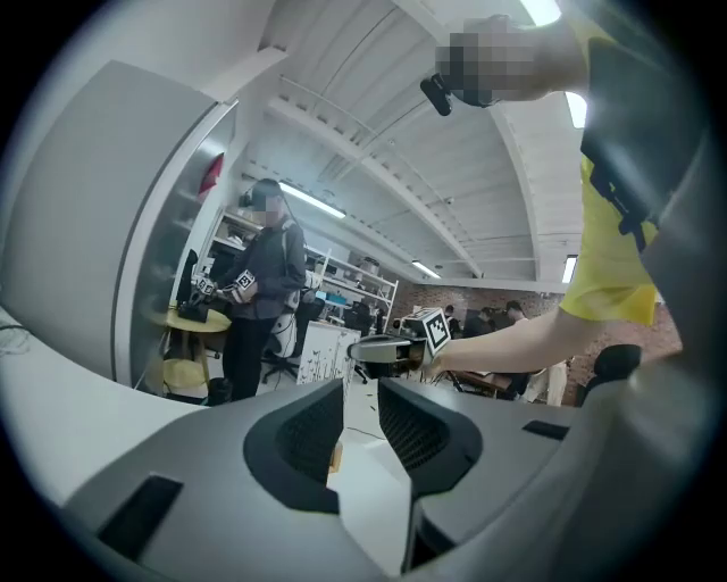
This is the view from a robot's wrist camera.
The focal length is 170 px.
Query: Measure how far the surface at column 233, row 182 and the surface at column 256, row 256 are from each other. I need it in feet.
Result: around 8.2 feet
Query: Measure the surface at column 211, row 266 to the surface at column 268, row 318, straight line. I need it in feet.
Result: around 6.4 feet
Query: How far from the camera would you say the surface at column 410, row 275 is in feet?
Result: around 16.2 feet
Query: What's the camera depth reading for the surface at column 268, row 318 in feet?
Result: around 3.1 feet
